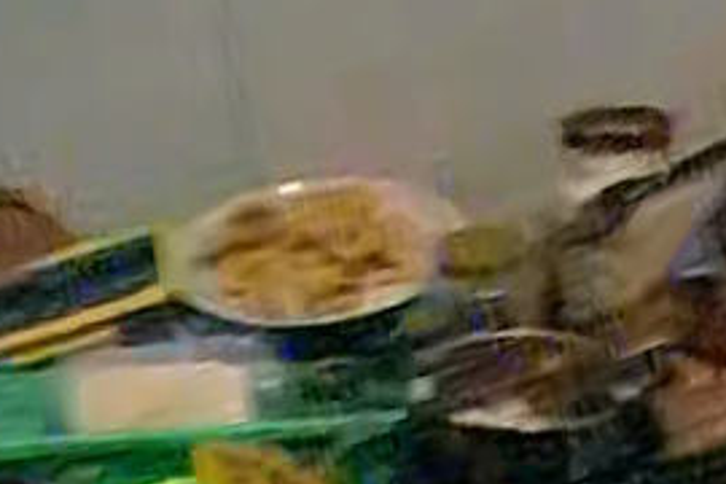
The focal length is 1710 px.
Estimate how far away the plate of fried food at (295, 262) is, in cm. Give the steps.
Endpoints: (167, 244), (457, 221)
Actual size ≈ 21.9 cm
Size in the image = √((457 − 167)² + (244 − 221)²) = 291 px
Depth = focal length × actual size / size in the image = 1710 × 21.9 / 291 = 128.7 cm
